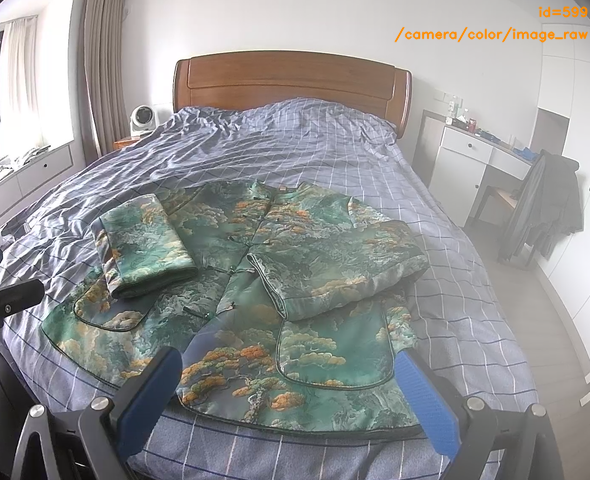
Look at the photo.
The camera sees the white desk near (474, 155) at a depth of 144 cm.
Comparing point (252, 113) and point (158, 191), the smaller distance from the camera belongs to point (158, 191).
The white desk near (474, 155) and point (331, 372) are 185 cm apart.
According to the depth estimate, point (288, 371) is 26 cm from the camera.
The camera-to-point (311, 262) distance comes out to 42 cm.
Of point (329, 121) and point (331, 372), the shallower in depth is point (331, 372).
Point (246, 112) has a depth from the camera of 166 cm.
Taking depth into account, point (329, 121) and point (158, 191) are 115 cm apart.
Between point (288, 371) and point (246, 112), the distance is 178 cm.
